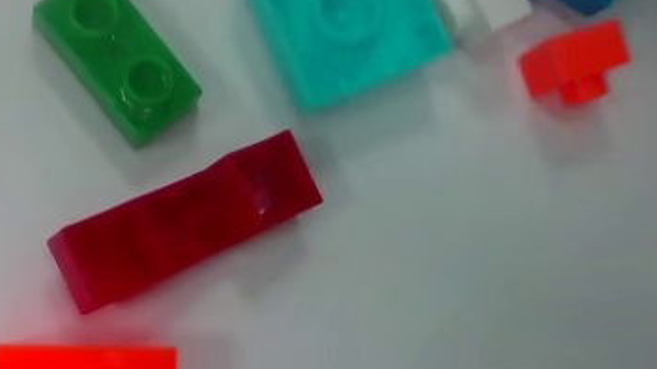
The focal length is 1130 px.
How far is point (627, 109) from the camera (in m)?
0.239
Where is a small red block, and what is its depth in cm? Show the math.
Location: (568, 64)
Opposite edges: (526, 85), (627, 51)
Size in the image = √((627 - 526)² + (85 - 51)²) = 107 px
True size ≈ 2.0 cm
Depth = focal length × true size / size in the image = 1130 × 2.0 / 107 = 21.1 cm
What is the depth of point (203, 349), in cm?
21.1
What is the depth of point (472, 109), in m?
0.231
